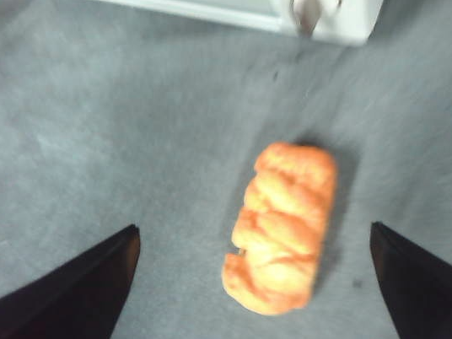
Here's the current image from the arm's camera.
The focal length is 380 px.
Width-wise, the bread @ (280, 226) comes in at 55 millimetres.
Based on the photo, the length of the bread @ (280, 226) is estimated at 107 millimetres.
